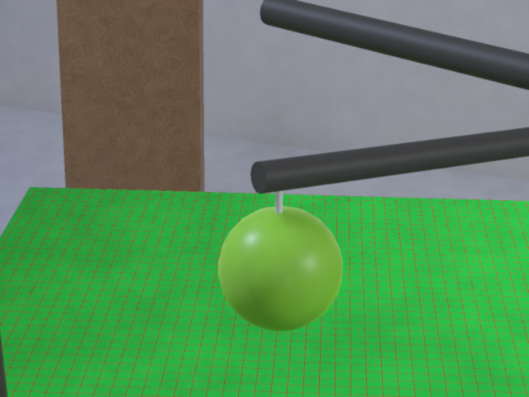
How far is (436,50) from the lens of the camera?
0.537 meters

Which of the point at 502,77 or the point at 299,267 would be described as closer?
the point at 299,267

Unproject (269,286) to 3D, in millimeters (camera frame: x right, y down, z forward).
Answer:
(1, 29, 446)

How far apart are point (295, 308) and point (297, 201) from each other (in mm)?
617

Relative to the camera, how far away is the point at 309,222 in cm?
45.5

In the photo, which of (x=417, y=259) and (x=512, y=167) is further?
(x=512, y=167)

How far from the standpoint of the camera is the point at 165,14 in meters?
1.814

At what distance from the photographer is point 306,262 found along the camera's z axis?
17.59 inches

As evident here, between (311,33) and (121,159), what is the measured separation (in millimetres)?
1330

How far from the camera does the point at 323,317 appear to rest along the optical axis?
2.878ft

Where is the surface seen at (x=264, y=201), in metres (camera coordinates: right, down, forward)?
(0.000, 0.002, 1.065)

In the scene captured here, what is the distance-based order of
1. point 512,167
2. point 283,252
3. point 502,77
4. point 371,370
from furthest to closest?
point 512,167 > point 371,370 > point 502,77 > point 283,252

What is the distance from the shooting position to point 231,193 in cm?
107.9

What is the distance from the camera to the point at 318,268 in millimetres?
449

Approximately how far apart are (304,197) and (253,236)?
2.048 ft

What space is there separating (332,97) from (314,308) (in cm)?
336.4

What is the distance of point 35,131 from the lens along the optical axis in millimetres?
4014
